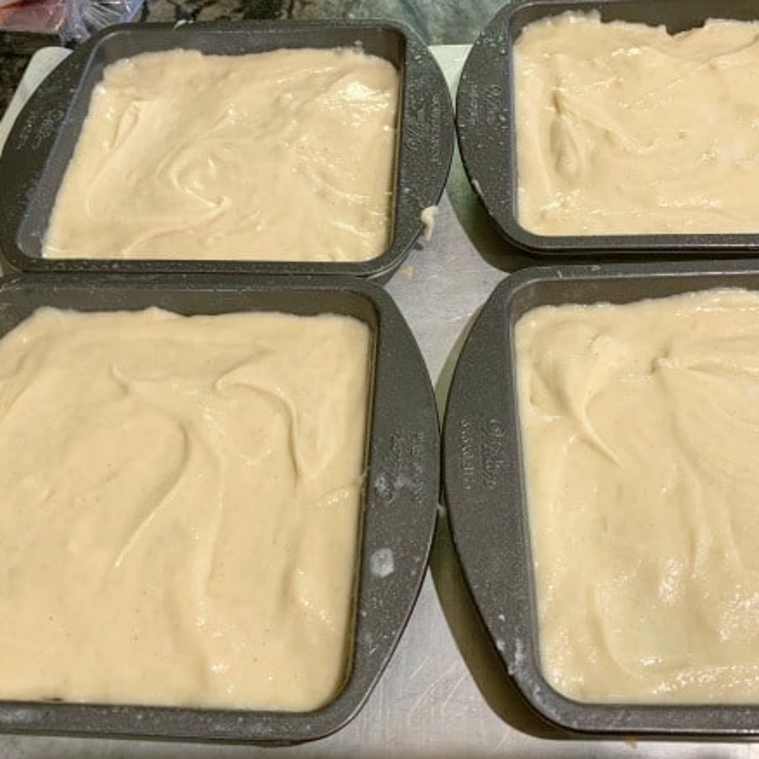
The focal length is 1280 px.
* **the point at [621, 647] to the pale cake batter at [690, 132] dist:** 330 millimeters
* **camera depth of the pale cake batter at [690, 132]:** 765 millimeters
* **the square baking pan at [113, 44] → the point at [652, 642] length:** 501 millimeters
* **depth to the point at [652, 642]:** 596 millimeters
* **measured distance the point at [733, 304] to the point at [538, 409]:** 124 millimeters
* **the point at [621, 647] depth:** 594 millimeters
